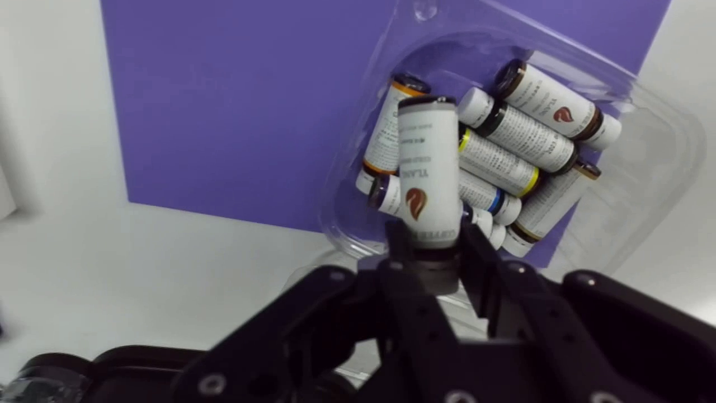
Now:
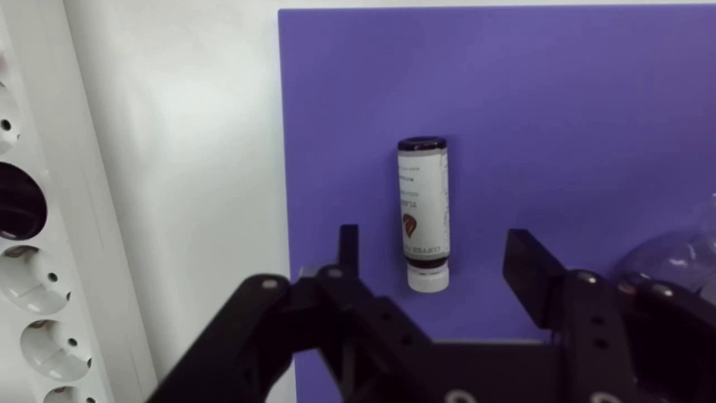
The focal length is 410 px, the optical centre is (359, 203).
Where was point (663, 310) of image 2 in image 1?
on the gripper
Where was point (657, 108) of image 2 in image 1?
out of view
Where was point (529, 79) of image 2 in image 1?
out of view
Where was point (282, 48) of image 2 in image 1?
out of view
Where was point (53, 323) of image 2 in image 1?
out of view
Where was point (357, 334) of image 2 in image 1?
on the gripper
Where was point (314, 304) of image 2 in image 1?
on the gripper
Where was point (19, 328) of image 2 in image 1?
out of view
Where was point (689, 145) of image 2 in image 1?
out of view
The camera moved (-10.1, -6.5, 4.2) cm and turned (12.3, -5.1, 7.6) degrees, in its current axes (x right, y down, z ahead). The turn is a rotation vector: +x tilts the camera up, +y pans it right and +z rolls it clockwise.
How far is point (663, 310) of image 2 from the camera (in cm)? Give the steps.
Match in image 1: it moves with the camera, so can't triangulate
Estimated depth ≈ 10.9 cm
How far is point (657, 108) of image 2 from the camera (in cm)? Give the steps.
Match in image 1: out of view, so can't triangulate
Estimated depth ≈ 20.0 cm
